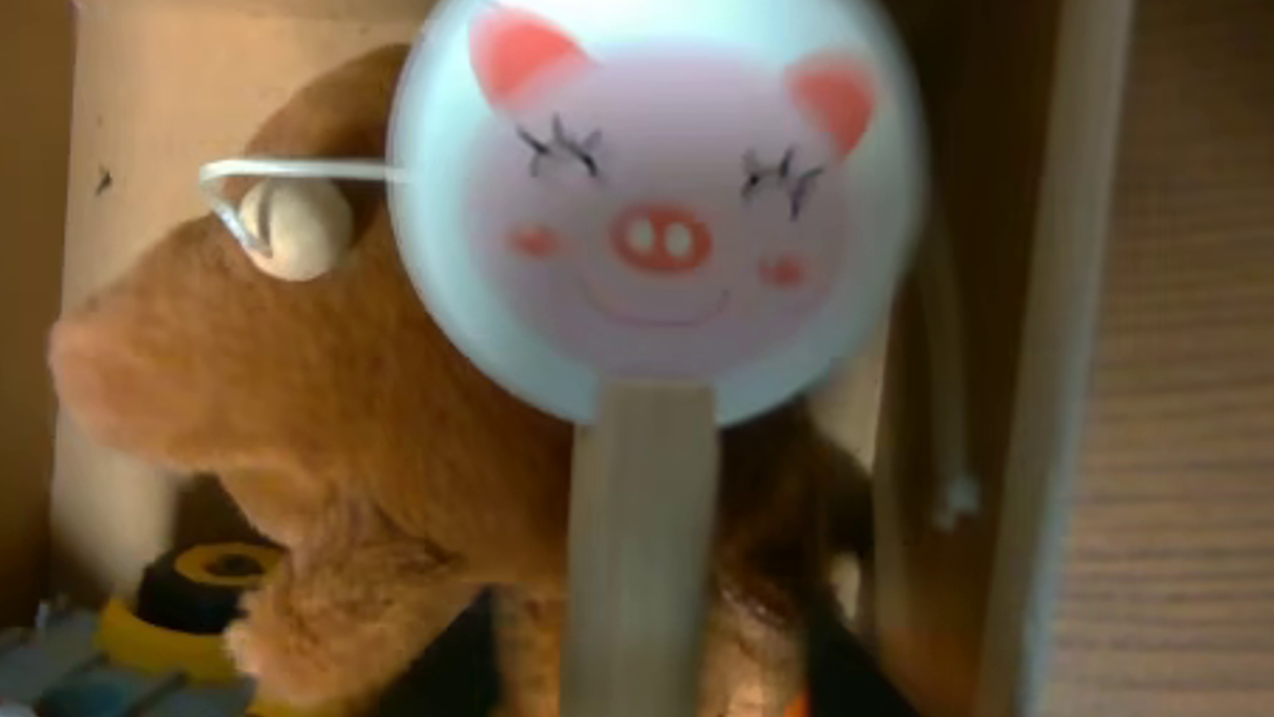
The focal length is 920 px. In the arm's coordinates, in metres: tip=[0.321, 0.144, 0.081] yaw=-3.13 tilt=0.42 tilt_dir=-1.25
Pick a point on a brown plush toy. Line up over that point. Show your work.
Brown plush toy: pixel (285, 383)
Going straight down, the gripper lands at: (639, 654)
Error right in the picture ~ -0.041 m
Error up in the picture ~ 0.027 m
Picture right, in the arm's axes = (cos(yaw), sin(yaw)) = (cos(-3.13), sin(-3.13)) = (-1.000, -0.012)
Picture up, in the arm's axes = (-sin(yaw), cos(yaw)) = (0.012, -1.000)
Move = error right * picture right + error up * picture up = -0.041 * (-1.000, -0.012) + 0.027 * (0.012, -1.000) = (0.041, -0.027) m
Goal = tip + move = (0.321, 0.144) + (0.041, -0.027) = (0.362, 0.117) m
Length of the move = sqrt(0.041**2 + (-0.027)**2) = 0.049 m
Lined up before moving (within 0.02 m)? 0.049 >= 0.02, so no
